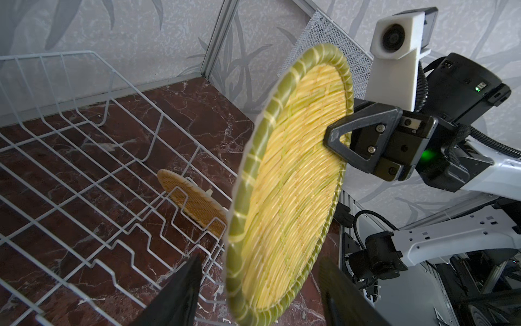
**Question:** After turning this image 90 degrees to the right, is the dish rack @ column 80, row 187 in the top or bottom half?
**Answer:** Top.

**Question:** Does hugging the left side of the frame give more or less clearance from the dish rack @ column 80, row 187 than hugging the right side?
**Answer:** Less.

